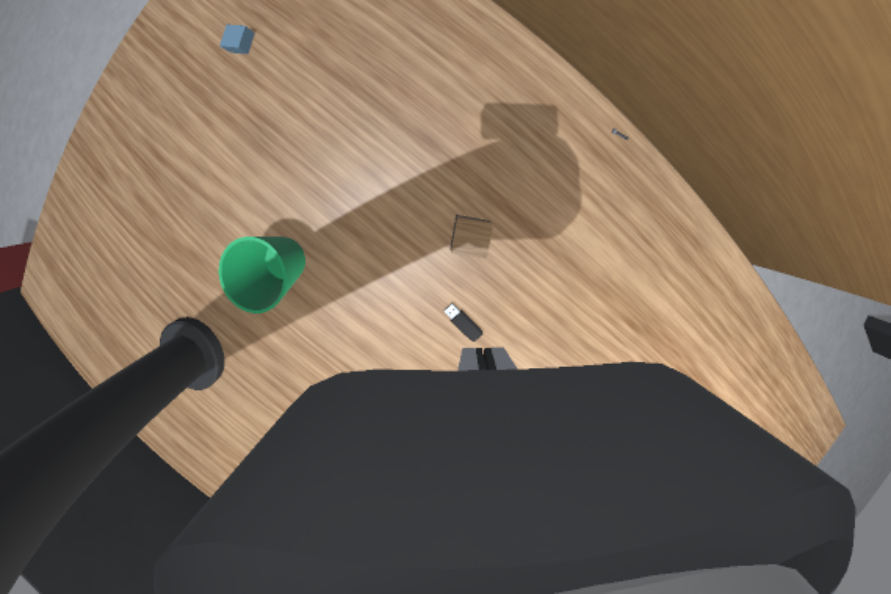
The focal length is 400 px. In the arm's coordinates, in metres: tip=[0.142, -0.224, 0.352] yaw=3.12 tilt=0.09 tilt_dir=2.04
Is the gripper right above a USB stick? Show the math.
USB stick: at (464, 323)
Spot straight below the gripper: (454, 252)
Gap right in the picture ~ 0.010 m
Gap up in the picture ~ -0.073 m
Picture right, in the arm's axes = (cos(yaw), sin(yaw)) = (cos(3.12), sin(3.12)) = (-1.000, 0.022)
Picture up, in the arm's axes = (-sin(yaw), cos(yaw)) = (-0.022, -1.000)
Move = gap right * picture right + gap up * picture up = 0.010 * (-1.000, 0.022) + (-0.073) * (-0.022, -1.000) = (-0.008, 0.073) m
Target = tip + move = (0.142, -0.224) + (-0.008, 0.073) = (0.134, -0.151) m
Length of the move = sqrt((-0.008)**2 + 0.073**2) = 0.073 m
Lined up (within 0.02 m)? 0.073 >= 0.02, so no
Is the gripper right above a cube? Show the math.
Cube: at (472, 237)
Spot straight below the gripper: (454, 252)
Gap right in the picture ~ 0.015 m
Gap up in the picture ~ 0.019 m
Picture right, in the arm's axes = (cos(yaw), sin(yaw)) = (cos(3.12), sin(3.12)) = (-1.000, 0.022)
Picture up, in the arm's axes = (-sin(yaw), cos(yaw)) = (-0.022, -1.000)
Move = gap right * picture right + gap up * picture up = 0.015 * (-1.000, 0.022) + 0.019 * (-0.022, -1.000) = (-0.015, -0.019) m
Target = tip + move = (0.142, -0.224) + (-0.015, -0.019) = (0.127, -0.243) m
Length of the move = sqrt((-0.015)**2 + (-0.019)**2) = 0.024 m
Lined up (within 0.02 m)? 0.024 >= 0.02, so no
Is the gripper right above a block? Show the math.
Block: at (237, 39)
Spot straight below the gripper: (454, 252)
Gap right in the picture ~ -0.228 m
Gap up in the picture ~ 0.227 m
Picture right, in the arm's axes = (cos(yaw), sin(yaw)) = (cos(3.12), sin(3.12)) = (-1.000, 0.022)
Picture up, in the arm's axes = (-sin(yaw), cos(yaw)) = (-0.022, -1.000)
Move = gap right * picture right + gap up * picture up = -0.228 * (-1.000, 0.022) + 0.227 * (-0.022, -1.000) = (0.223, -0.232) m
Target = tip + move = (0.142, -0.224) + (0.223, -0.232) = (0.365, -0.456) m
Length of the move = sqrt(0.223**2 + (-0.232)**2) = 0.322 m
Lined up (within 0.02 m)? 0.322 >= 0.02, so no
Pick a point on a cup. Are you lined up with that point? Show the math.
Cup: at (260, 271)
Spot straight below the gripper: (454, 252)
Gap right in the picture ~ -0.200 m
Gap up in the picture ~ -0.017 m
Picture right, in the arm's axes = (cos(yaw), sin(yaw)) = (cos(3.12), sin(3.12)) = (-1.000, 0.022)
Picture up, in the arm's axes = (-sin(yaw), cos(yaw)) = (-0.022, -1.000)
Move = gap right * picture right + gap up * picture up = -0.200 * (-1.000, 0.022) + (-0.017) * (-0.022, -1.000) = (0.200, 0.013) m
Target = tip + move = (0.142, -0.224) + (0.200, 0.013) = (0.342, -0.211) m
Length of the move = sqrt(0.200**2 + 0.013**2) = 0.200 m
Lined up (within 0.02 m)? 0.200 >= 0.02, so no
